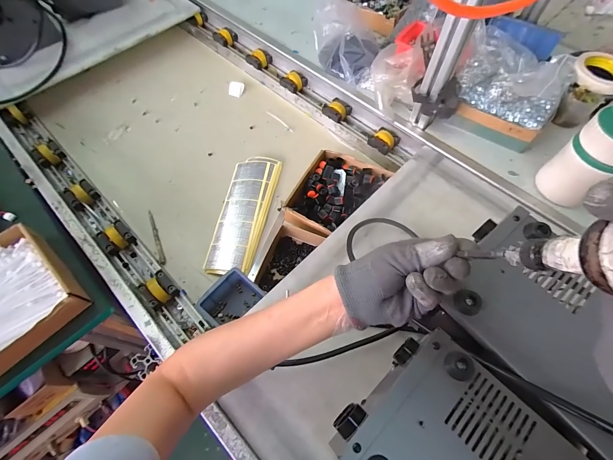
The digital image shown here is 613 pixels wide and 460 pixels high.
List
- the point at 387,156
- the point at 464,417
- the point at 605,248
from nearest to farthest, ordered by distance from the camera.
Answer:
the point at 605,248
the point at 464,417
the point at 387,156

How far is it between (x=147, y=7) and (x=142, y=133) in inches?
20.69

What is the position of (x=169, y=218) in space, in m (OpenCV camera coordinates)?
(-0.301, -0.025, 0.668)

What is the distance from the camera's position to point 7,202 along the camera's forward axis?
0.571 m

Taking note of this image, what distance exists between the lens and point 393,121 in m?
0.682

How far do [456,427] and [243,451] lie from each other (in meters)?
0.271

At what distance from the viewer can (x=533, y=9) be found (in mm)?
779

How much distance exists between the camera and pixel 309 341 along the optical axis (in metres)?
0.303

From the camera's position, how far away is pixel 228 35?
897mm

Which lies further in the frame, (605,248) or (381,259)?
(381,259)

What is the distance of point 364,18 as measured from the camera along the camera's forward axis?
808 mm

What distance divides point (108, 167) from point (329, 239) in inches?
22.64

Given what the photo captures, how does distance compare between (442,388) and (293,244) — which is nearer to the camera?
(442,388)

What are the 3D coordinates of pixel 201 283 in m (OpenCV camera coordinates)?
(-0.205, 0.104, 0.592)

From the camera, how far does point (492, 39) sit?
0.629 m

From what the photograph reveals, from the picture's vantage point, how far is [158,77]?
0.934 m

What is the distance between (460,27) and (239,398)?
65.8 cm

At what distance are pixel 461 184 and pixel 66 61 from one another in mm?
1106

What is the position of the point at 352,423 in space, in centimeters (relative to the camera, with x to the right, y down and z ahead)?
(4.3, 17.9, 28.2)

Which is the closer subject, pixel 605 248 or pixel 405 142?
pixel 605 248

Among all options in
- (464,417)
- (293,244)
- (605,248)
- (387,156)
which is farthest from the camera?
(387,156)

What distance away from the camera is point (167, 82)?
924mm

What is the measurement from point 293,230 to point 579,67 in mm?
697
